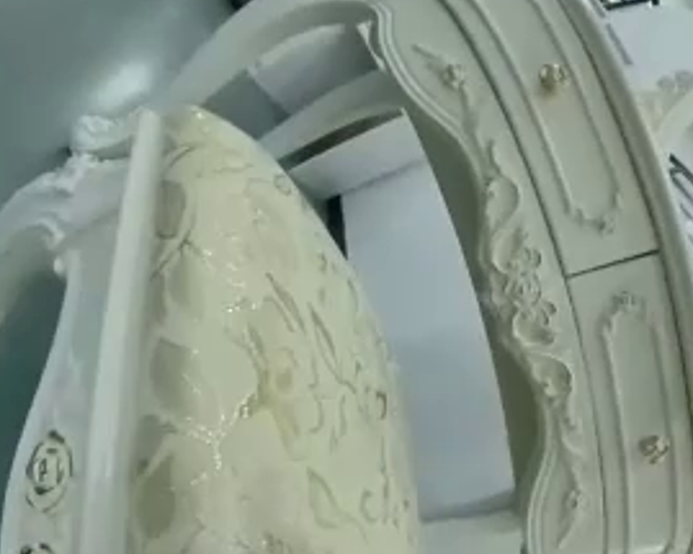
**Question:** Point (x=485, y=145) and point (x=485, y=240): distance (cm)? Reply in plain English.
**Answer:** About 10.6cm, straight-line.

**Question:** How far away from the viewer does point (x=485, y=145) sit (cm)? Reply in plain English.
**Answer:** Its depth is about 46.9cm.

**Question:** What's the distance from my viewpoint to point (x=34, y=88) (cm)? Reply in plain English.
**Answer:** 59.2cm from the camera.

